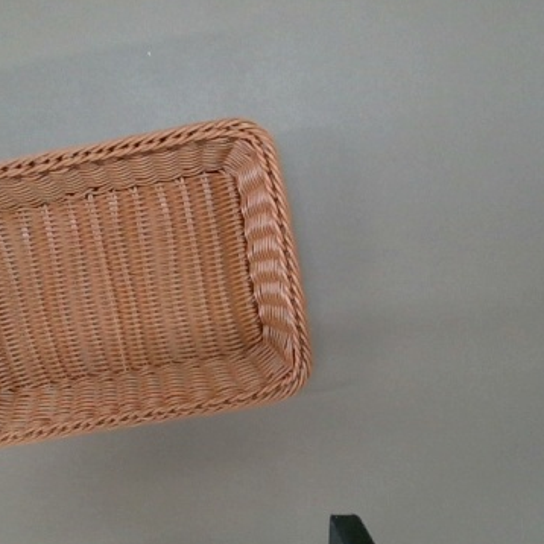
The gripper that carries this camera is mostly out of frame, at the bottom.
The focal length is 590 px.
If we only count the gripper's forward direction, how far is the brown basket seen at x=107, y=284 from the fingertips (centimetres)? 40.6 centimeters
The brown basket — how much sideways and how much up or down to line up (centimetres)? 7.4 centimeters left; 4.7 centimeters up
